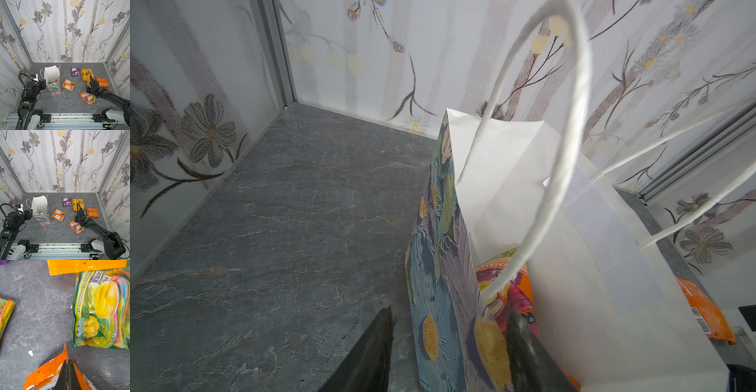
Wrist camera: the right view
Q: What is the forward (approach-axis) distance from the jaw tips to the floral paper bag at <435, 271> (mm)?
A: 61 millimetres
Q: lateral delta fingertips to the floral paper bag at <435, 271>
In mm, please.
A: 9 millimetres left
